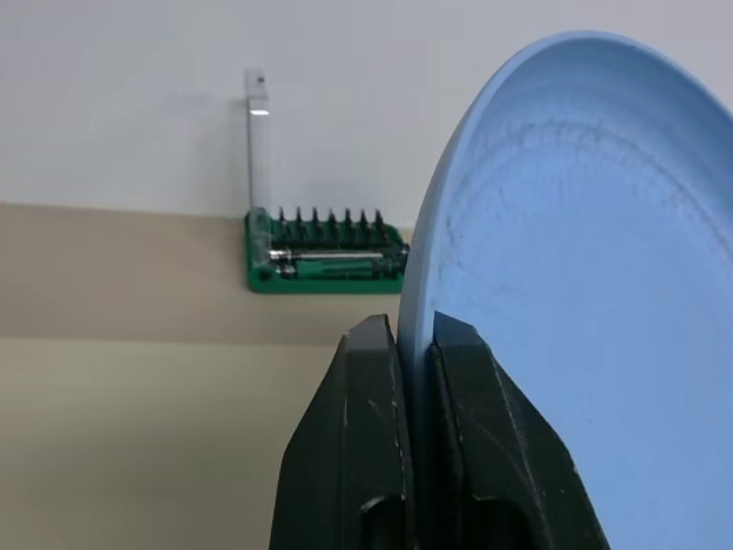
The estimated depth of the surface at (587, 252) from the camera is 6.0 inches.
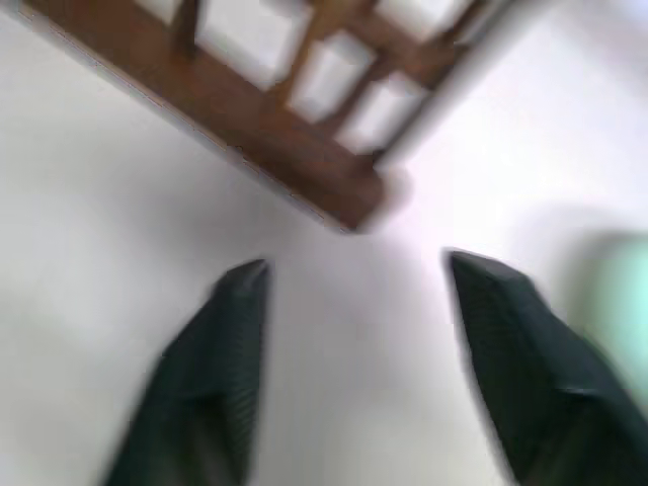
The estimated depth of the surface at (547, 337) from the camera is 2.5 inches.
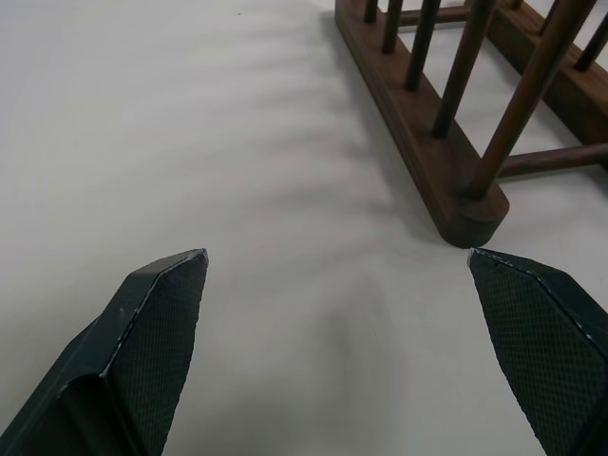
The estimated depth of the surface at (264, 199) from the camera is 6.6 inches.
